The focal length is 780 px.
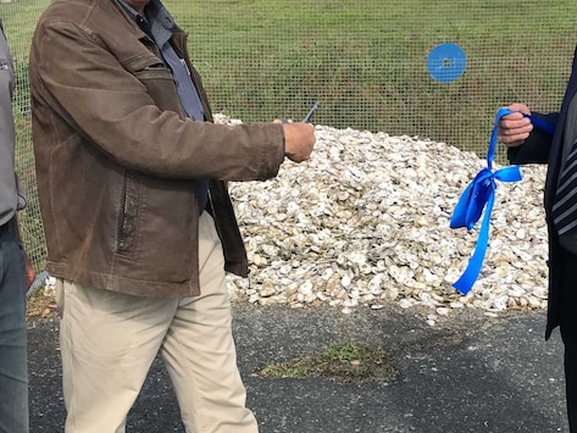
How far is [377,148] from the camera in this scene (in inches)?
302

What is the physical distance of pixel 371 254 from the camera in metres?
5.69

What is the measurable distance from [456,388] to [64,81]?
2811 millimetres

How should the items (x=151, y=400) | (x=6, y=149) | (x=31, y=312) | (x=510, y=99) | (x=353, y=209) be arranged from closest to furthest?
(x=6, y=149), (x=151, y=400), (x=31, y=312), (x=353, y=209), (x=510, y=99)

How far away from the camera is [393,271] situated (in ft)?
18.1

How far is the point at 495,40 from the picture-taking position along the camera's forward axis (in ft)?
29.5

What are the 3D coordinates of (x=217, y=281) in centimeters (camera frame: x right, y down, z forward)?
(-24, 22, 268)

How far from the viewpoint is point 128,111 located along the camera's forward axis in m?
2.18

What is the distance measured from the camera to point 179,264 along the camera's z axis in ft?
7.89

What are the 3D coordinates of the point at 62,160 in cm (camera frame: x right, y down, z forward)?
(-68, -17, 236)

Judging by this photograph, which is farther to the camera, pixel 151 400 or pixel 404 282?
pixel 404 282

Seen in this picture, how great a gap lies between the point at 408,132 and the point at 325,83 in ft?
3.65

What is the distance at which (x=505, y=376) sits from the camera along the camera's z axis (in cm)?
431

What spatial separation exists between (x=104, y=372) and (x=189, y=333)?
304 millimetres

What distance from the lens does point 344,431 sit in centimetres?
377

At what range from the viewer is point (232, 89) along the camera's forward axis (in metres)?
8.88

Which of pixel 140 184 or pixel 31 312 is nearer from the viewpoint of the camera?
pixel 140 184

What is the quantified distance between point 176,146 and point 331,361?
2.58m

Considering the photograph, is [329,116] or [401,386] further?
[329,116]

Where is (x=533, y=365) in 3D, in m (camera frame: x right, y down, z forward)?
(1.37, 0.83, 4.42)

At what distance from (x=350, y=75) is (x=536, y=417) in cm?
570

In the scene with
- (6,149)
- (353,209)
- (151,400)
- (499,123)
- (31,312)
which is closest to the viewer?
(6,149)

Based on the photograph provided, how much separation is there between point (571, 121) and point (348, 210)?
157 inches
